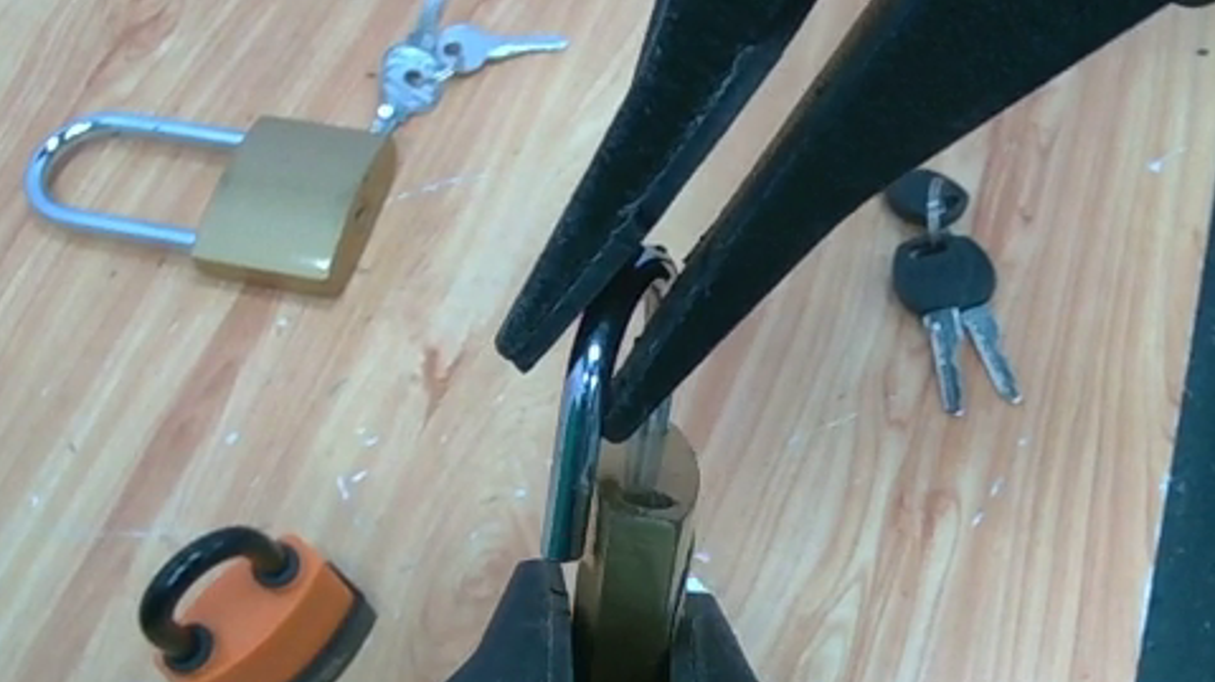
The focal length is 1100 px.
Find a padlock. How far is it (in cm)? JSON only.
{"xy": [310, 171], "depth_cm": 33.2}
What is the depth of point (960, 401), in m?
0.305
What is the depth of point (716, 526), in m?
0.294
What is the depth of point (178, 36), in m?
0.381
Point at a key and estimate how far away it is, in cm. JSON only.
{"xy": [467, 49], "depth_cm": 37.0}
